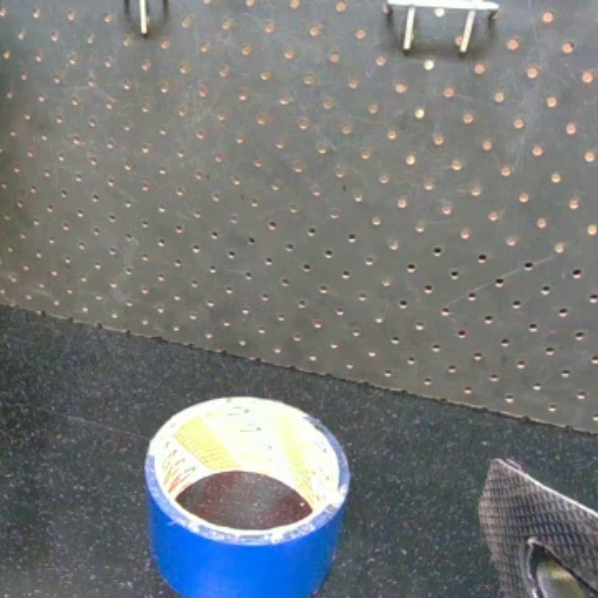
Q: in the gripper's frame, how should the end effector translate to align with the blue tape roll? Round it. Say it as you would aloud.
One centimetre left, then twelve centimetres down
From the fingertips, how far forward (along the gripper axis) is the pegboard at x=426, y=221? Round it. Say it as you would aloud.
Twenty-four centimetres
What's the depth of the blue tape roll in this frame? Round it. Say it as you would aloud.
Twenty-one centimetres
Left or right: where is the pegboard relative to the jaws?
Right
